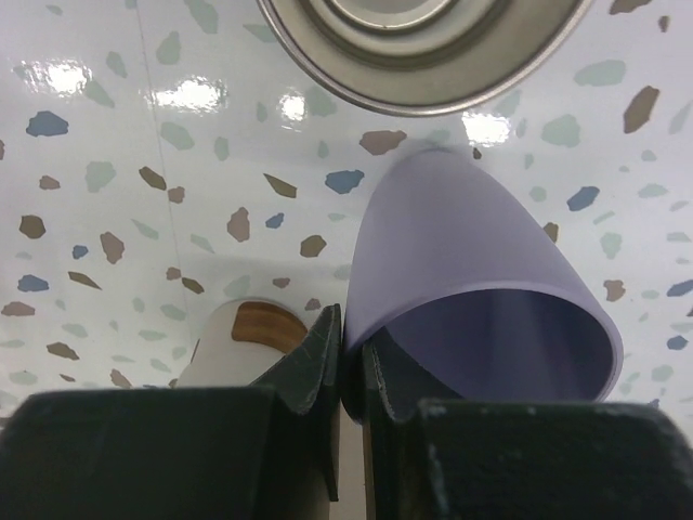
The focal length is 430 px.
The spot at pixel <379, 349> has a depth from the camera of 10.2 centimeters.
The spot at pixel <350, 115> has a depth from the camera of 18.8 centimeters.
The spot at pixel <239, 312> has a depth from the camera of 24.0 centimeters.
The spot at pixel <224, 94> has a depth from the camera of 18.1 centimeters.
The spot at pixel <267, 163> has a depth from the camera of 20.0 centimeters.
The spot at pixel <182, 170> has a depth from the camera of 20.1 centimeters.
